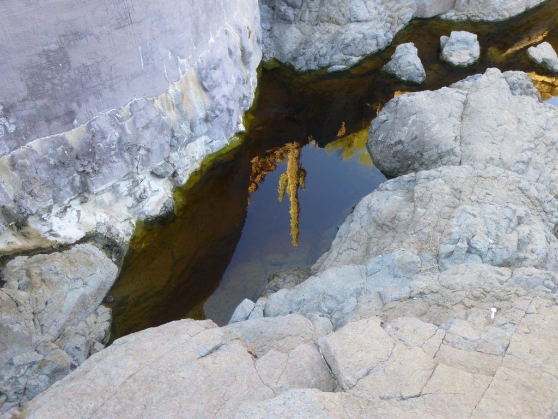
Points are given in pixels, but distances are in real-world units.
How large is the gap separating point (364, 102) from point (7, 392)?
9.91 m

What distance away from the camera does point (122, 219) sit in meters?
8.24

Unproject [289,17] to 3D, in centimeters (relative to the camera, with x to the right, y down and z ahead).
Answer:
(29, -523, 1250)

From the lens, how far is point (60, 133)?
6.87m

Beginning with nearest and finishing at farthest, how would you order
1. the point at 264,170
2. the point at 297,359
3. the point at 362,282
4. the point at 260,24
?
the point at 297,359
the point at 362,282
the point at 264,170
the point at 260,24

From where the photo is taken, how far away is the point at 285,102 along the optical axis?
39.5 ft

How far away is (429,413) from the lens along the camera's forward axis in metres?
3.72

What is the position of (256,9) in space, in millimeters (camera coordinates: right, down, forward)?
(-555, -5023, 11539)

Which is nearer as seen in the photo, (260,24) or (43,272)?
(43,272)

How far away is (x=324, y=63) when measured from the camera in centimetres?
1252

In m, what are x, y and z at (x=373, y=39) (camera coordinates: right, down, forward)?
(2.64, -4.74, 12.80)

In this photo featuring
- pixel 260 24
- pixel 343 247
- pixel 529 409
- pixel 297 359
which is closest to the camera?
pixel 529 409

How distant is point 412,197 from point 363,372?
13.7ft

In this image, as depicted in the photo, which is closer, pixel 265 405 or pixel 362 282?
pixel 265 405

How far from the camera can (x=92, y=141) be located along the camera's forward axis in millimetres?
7277

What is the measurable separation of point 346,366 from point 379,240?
11.0ft

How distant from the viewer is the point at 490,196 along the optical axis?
23.0ft

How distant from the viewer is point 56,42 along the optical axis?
6273mm

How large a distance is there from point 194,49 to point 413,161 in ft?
15.9

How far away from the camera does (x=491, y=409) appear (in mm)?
3705

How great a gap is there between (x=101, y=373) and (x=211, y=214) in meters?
5.06

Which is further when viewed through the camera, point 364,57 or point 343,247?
point 364,57

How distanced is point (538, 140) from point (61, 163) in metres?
8.48
